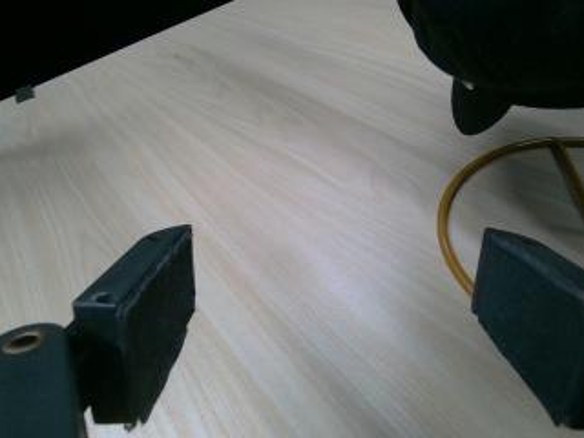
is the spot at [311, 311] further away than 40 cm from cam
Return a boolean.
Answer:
False
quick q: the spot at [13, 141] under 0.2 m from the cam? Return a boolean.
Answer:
False
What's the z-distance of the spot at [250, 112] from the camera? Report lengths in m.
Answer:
0.363 m.
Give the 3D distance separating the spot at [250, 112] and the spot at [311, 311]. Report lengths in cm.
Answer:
21.9 cm.
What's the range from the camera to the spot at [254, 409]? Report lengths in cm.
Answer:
17.8 cm.
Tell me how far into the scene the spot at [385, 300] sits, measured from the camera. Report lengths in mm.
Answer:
202 mm.
